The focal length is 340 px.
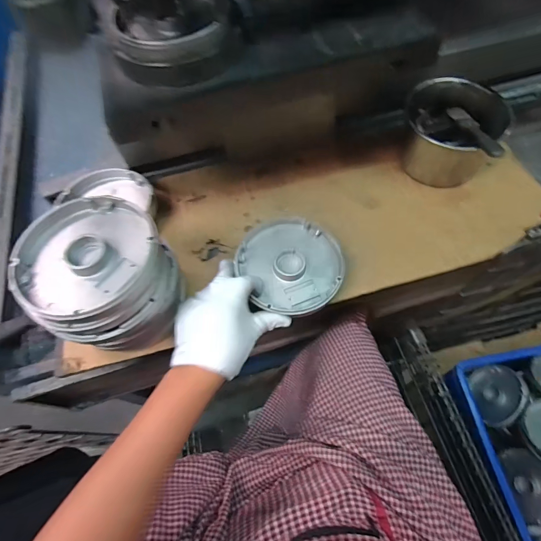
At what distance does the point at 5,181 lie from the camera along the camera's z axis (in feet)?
2.529

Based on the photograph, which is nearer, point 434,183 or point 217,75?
point 217,75

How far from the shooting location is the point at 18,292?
342 mm

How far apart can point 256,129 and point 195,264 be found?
25.0 centimetres

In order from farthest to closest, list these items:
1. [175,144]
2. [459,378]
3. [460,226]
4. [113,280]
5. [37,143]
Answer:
[37,143] > [459,378] > [175,144] > [460,226] > [113,280]

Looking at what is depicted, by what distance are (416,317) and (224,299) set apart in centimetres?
53.5

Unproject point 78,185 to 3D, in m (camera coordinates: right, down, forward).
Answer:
(-0.290, -0.129, 0.551)

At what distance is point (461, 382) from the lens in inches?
29.01

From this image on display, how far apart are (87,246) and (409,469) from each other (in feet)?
1.503

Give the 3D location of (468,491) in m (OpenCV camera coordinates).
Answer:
(0.435, 0.483, 0.695)

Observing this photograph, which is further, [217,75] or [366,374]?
[366,374]

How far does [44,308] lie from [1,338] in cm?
33.6

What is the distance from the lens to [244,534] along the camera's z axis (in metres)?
0.370

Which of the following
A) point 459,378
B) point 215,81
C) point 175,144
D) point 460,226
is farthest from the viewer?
point 459,378

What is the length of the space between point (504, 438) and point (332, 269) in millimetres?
673

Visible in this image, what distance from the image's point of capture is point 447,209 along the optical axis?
0.511 metres

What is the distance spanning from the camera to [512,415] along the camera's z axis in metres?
0.693

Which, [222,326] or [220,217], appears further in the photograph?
[220,217]

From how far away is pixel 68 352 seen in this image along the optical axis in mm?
444

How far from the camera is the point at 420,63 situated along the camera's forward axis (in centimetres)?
43.6

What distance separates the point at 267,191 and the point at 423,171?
0.811 ft

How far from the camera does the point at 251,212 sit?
53.9cm

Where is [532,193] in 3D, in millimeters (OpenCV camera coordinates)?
(394, -117, 488)
